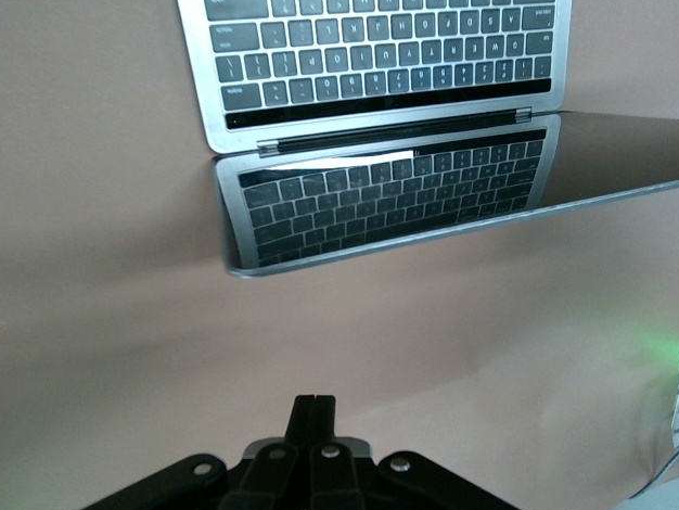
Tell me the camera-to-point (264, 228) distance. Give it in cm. 23.8
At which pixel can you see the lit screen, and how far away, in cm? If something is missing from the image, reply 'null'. null
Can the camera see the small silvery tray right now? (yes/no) no
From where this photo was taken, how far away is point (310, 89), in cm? 30.6
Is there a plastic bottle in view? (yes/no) no
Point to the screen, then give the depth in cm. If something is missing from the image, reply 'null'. (424, 202), 25.6 cm
